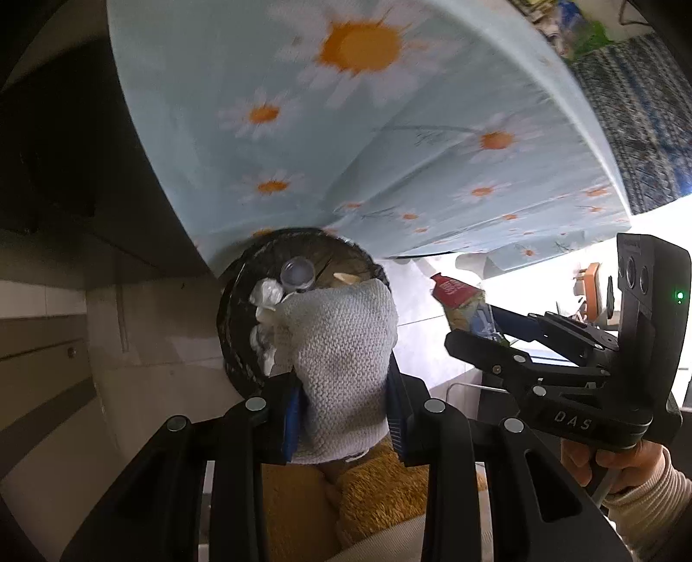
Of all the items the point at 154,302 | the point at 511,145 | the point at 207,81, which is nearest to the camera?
the point at 207,81

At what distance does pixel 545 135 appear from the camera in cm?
10.6

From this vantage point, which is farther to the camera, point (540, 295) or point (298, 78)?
point (540, 295)

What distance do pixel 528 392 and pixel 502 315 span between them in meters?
0.10

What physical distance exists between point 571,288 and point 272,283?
278.8 centimetres

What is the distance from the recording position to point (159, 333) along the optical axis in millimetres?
684

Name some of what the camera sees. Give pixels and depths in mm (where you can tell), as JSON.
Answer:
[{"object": "tan scrap", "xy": [346, 278]}, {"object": "light blue daisy-print cloth", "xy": [389, 130], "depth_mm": 120}, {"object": "white knitted cloth", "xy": [342, 368], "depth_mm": 93}, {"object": "black-lined trash bin", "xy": [236, 346], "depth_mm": 314}, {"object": "patterned blue rug", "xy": [640, 130]}, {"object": "clear plastic cup", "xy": [297, 273]}]

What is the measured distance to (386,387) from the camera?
0.10 metres

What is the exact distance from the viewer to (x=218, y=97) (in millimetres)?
73

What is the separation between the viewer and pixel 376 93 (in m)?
0.09

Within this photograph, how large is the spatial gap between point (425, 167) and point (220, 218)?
0.568 feet

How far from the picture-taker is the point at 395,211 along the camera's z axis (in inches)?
10.97

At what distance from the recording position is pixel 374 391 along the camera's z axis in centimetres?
9.3

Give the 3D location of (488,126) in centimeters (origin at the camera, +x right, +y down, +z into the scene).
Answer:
(7.6, -8.7, 10.9)

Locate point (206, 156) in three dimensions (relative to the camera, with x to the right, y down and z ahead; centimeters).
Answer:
(-7.3, -6.9, 11.2)

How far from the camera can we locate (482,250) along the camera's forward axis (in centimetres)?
68.7

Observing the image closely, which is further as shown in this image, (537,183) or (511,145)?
(537,183)

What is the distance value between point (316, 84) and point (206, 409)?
92.3 centimetres
